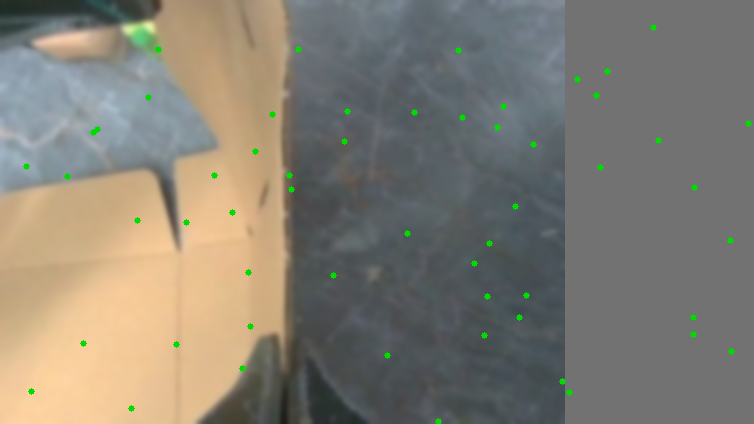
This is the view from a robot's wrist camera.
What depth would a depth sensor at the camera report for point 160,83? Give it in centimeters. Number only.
42.9
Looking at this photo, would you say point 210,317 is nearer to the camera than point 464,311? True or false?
false
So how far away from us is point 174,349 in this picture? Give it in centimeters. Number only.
36.3
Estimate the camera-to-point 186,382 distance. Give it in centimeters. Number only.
35.4
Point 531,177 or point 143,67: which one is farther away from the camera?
point 143,67
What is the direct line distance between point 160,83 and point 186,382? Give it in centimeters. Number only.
20.9
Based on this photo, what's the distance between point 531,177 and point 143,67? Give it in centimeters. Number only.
27.7
